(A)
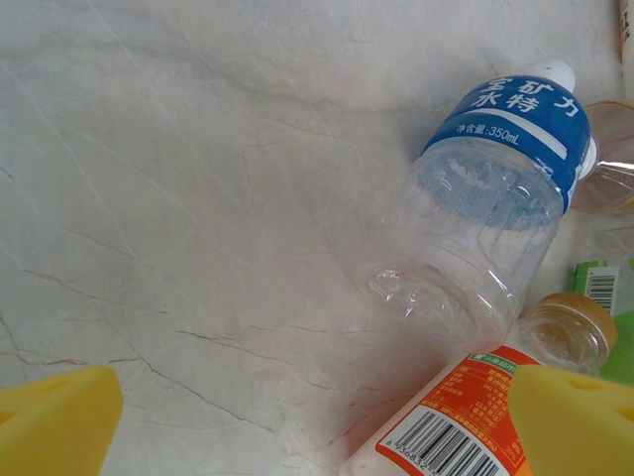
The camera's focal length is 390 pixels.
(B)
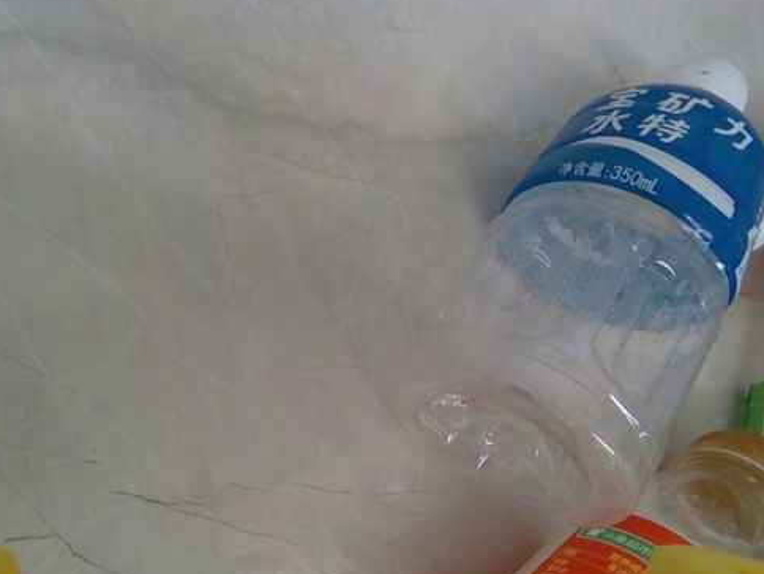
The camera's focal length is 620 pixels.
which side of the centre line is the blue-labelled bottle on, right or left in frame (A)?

right

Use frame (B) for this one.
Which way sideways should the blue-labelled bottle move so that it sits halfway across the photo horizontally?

left

